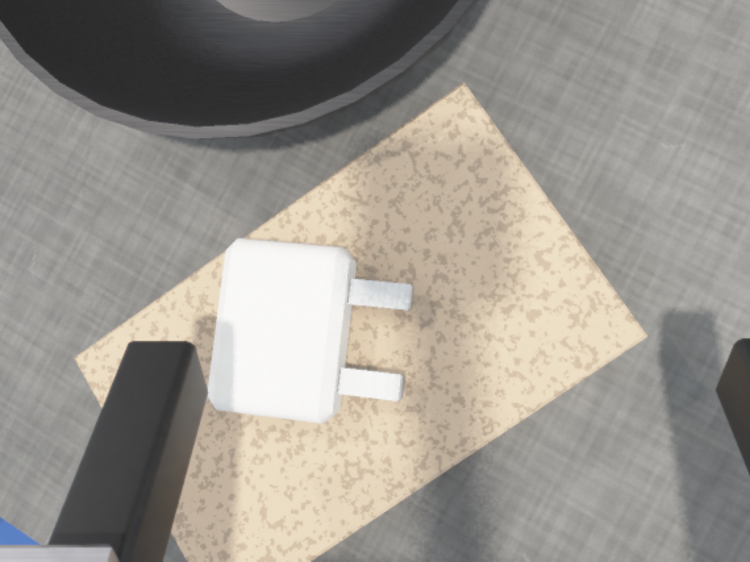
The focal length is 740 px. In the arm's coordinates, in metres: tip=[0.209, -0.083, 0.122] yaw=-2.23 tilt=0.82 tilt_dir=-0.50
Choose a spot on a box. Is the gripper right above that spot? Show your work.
Box: pixel (453, 349)
Where the gripper would land if lowered vertically: (477, 360)
Gap right in the picture ≈ -0.006 m
Gap up in the picture ≈ 0.003 m
Picture right, in the arm's axes = (cos(yaw), sin(yaw)) = (cos(-2.23), sin(-2.23)) = (-0.612, -0.790)
Picture up, in the arm's axes = (-sin(yaw), cos(yaw)) = (0.790, -0.612)
Move = gap right * picture right + gap up * picture up = -0.006 * (-0.612, -0.790) + 0.003 * (0.790, -0.612) = (0.006, 0.003) m
Target = tip + move = (0.209, -0.083) + (0.006, 0.003) = (0.215, -0.080) m
Length of the move = sqrt(0.006^2 + 0.003^2) = 0.007 m
Lined up (within 0.02 m)? 0.007 < 0.02, so yes
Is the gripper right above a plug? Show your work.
Plug: pixel (294, 331)
Where the gripper would land if lowered vertically: (477, 360)
Gap right in the picture ≈ -0.044 m
Gap up in the picture ≈ 0.008 m
Picture right, in the arm's axes = (cos(yaw), sin(yaw)) = (cos(-2.23), sin(-2.23)) = (-0.612, -0.790)
Picture up, in the arm's axes = (-sin(yaw), cos(yaw)) = (0.790, -0.612)
Move = gap right * picture right + gap up * picture up = -0.044 * (-0.612, -0.790) + 0.008 * (0.790, -0.612) = (0.033, 0.030) m
Target = tip + move = (0.209, -0.083) + (0.033, 0.030) = (0.242, -0.053) m
Length of the move = sqrt(0.033^2 + 0.030^2) = 0.045 m
Lined up (within 0.02 m)? 0.045 >= 0.02, so no
